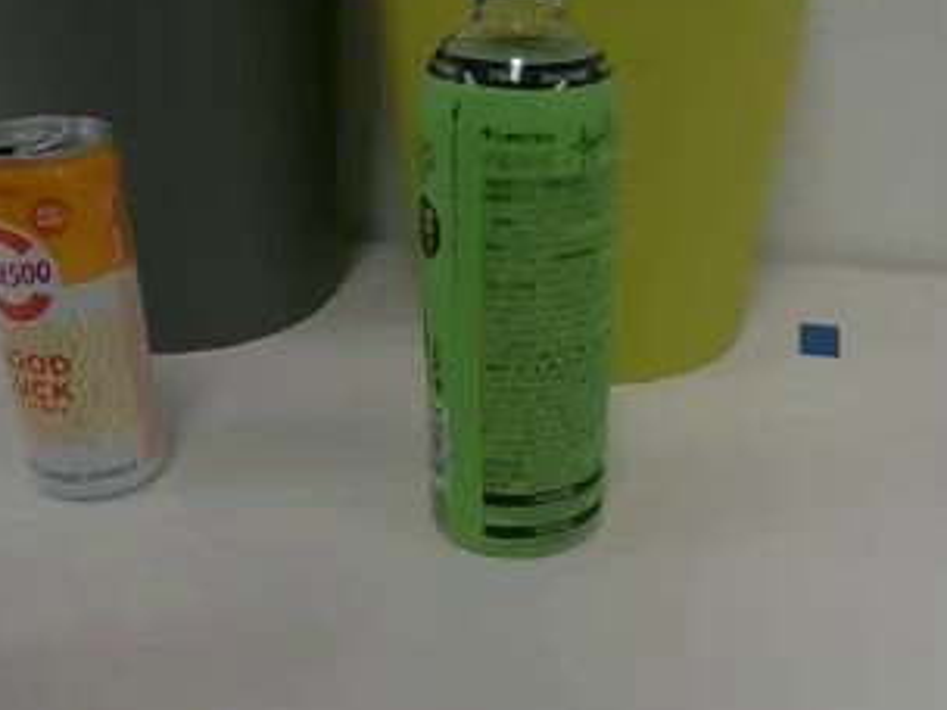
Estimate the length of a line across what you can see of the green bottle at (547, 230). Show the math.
Real size ~ 6.1 cm
Edge pixels: (422, 230), (615, 230)
Size in the image = 615 - 422 = 193 px
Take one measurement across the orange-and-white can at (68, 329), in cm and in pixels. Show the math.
Real size ~ 13.9 cm
Edge pixels: (34, 120), (97, 497)
Size in the image = sqrt((97 - 34)**2 + (497 - 120)**2) = 382 px
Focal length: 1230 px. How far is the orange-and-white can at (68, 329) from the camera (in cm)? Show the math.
Distance from the camera = focal length * real size / size in the image = 1230 * 13.9 / 382 = 44.8 cm
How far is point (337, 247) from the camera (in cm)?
64.7
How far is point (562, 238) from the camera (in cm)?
37.2
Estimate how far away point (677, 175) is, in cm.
50.0
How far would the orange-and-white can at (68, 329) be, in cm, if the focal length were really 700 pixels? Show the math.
Distance from the camera = focal length * real size / size in the image = 700 * 13.9 / 382 = 25.5 cm
